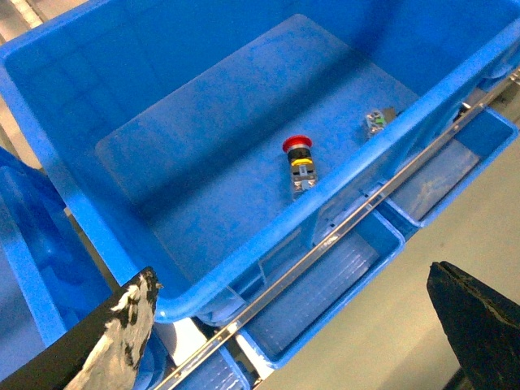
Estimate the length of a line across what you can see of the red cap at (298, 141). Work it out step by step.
True span ≈ 3.7 cm
Opposite edges: (281, 145), (310, 139)
Span in the image = √((310 - 281)² + (145 - 139)²) = 30 px
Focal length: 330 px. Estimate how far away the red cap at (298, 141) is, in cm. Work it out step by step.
Distance from the camera = focal length × true span / span in the image = 330 × 3.7 / 30 = 40.7 cm
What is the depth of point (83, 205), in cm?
23.3
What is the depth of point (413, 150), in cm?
41.5
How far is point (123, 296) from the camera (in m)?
0.080
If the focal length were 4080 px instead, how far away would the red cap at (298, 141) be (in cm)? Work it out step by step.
Distance from the camera = focal length × true span / span in the image = 4080 × 3.7 / 30 = 503.2 cm
